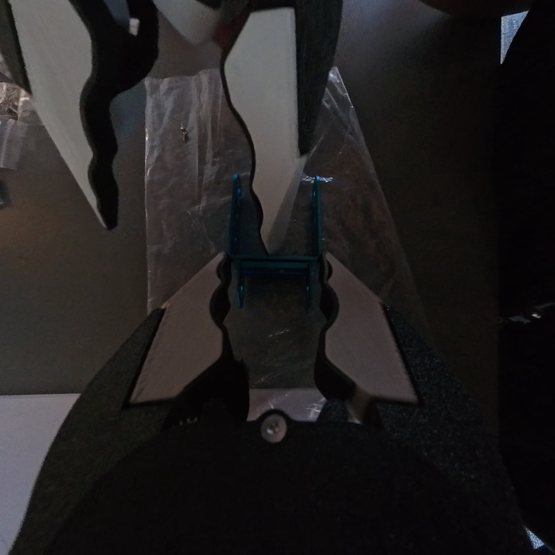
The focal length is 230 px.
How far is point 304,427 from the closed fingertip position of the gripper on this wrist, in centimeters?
11.2

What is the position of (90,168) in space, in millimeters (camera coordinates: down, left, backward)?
(-49, 85, -106)

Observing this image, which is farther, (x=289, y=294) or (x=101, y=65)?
(x=289, y=294)

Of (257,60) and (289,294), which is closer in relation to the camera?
(257,60)

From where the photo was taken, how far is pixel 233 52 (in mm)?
76

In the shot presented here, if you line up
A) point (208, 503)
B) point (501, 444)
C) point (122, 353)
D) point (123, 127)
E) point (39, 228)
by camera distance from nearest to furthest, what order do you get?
point (208, 503)
point (122, 353)
point (501, 444)
point (39, 228)
point (123, 127)

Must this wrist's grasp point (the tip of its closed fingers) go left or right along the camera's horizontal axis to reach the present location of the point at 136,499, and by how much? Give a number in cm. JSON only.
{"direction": "left", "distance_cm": 2.5}

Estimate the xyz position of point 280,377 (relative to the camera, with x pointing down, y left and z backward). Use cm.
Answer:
(6.0, -0.2, -14.1)

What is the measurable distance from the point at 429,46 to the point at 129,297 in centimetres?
34.0

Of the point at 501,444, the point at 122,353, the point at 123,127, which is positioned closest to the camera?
the point at 122,353

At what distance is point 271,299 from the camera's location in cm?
15.4

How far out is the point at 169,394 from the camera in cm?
6.2

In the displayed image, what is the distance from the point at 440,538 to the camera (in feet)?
0.12

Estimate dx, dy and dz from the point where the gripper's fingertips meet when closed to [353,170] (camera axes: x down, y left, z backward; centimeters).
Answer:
(-6.9, -5.9, -2.8)

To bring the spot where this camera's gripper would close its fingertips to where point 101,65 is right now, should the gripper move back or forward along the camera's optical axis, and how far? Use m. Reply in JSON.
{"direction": "back", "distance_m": 0.070}

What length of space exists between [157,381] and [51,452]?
0.076ft

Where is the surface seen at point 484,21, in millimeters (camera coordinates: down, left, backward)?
(-250, -203, -228)

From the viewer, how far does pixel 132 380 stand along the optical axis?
65mm

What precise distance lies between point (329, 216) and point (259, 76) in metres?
0.10

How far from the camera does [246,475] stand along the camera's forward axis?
0.04 m

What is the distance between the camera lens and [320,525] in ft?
0.13

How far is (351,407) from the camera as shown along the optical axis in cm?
6.7

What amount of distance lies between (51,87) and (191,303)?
0.313 ft

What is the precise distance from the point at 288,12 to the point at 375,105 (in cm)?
16.8

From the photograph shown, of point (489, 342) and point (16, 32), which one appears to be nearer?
point (16, 32)

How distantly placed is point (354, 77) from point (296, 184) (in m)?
0.18

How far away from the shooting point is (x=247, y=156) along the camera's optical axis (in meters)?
0.18
